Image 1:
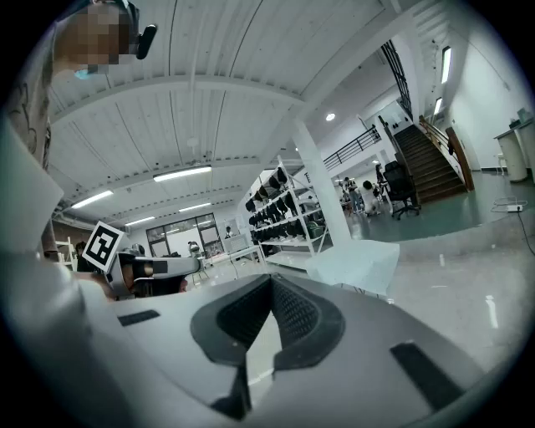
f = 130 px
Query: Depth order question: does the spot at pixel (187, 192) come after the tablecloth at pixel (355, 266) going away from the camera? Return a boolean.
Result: true
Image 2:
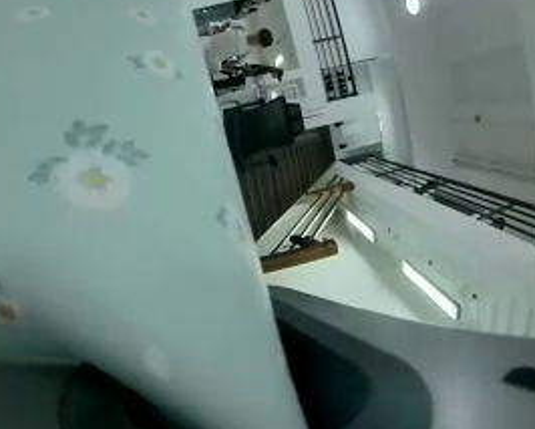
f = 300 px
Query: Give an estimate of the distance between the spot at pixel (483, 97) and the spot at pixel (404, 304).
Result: 4.69m
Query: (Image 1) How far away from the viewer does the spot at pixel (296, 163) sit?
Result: 2.06m
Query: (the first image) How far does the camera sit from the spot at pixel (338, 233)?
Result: 1.84m
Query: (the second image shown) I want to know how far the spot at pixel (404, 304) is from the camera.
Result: 4.13m
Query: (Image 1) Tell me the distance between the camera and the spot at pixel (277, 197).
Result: 2.14m
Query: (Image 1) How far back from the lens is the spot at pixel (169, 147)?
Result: 1.84m
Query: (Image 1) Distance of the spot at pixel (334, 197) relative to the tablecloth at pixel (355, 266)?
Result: 1.43m
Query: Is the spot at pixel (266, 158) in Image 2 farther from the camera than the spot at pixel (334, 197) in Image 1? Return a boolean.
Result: true
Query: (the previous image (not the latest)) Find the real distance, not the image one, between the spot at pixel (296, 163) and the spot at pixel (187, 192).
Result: 3.77m
